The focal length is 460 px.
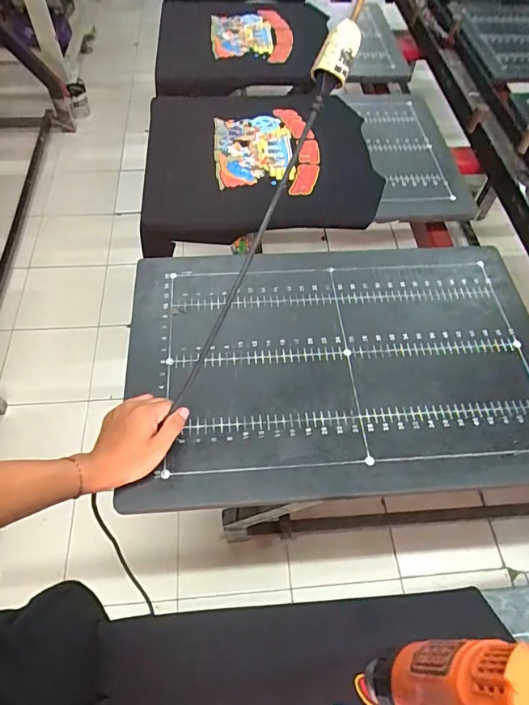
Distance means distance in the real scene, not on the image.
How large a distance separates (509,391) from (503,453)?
0.297 ft

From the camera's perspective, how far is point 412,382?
0.629 meters

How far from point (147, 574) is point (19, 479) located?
1035 millimetres

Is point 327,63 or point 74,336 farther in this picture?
point 74,336

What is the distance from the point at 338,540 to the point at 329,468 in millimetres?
886

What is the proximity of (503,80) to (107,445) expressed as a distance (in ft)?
4.181

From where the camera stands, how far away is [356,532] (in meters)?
1.338

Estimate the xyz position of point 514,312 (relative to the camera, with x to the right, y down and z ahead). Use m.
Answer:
(0.384, -0.061, 0.703)

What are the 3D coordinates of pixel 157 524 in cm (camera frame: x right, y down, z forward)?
(-31.2, 50.0, 133.3)

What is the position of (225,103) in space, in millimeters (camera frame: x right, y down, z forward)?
(-94, -598, 1098)

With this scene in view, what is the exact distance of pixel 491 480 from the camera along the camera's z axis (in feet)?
1.891

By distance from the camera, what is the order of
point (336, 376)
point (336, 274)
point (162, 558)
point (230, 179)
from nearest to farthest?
1. point (336, 376)
2. point (336, 274)
3. point (230, 179)
4. point (162, 558)

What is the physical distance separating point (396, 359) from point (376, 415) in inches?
3.91

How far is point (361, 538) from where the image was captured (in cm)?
134.0

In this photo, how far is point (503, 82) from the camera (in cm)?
115.1

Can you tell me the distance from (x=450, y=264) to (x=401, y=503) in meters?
0.840

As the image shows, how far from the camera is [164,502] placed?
0.538m

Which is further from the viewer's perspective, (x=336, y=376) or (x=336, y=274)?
(x=336, y=274)

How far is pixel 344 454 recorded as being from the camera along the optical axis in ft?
1.871

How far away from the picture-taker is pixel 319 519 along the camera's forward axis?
4.321 ft

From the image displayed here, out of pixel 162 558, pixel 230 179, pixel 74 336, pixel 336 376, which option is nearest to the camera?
pixel 336 376

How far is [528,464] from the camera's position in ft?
1.907
